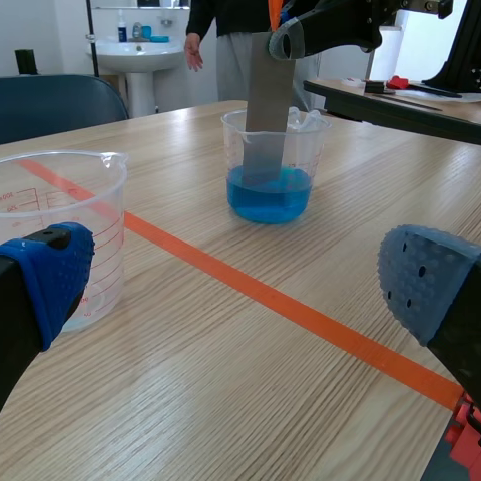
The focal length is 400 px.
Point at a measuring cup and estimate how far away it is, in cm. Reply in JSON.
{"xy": [268, 197], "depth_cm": 34.3}
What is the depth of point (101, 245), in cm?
21.3
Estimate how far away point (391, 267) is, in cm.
10.3
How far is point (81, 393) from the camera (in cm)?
19.6
